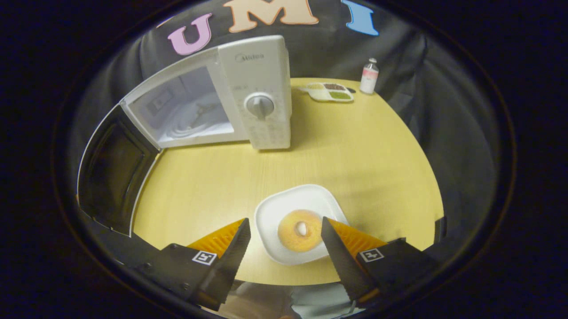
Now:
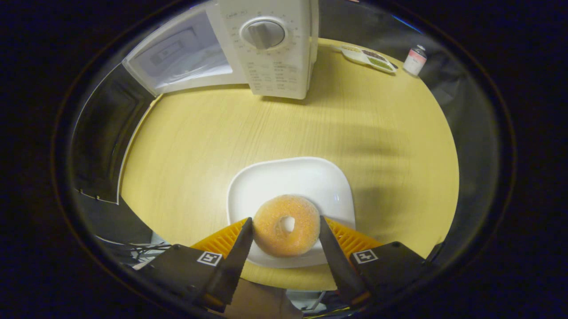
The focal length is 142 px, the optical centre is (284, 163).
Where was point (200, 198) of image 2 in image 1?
hidden
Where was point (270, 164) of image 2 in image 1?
[279, 196]
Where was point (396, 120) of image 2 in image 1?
[360, 144]
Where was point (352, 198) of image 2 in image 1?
[340, 206]
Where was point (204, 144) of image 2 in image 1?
[223, 190]
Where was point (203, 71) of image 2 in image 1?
[206, 130]
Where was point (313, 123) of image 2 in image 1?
[300, 164]
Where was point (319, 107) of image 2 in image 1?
[302, 151]
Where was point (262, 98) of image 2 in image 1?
[259, 151]
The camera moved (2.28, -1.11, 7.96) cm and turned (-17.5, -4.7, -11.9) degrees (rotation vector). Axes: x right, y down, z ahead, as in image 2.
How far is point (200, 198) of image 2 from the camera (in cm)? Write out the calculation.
Same point in image 1: hidden, so can't triangulate
Estimated depth ~ 16.8 cm
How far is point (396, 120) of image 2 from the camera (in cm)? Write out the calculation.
Same point in image 1: (360, 144)
Lens distortion: too large to triangulate
Estimated depth ~ 17.6 cm
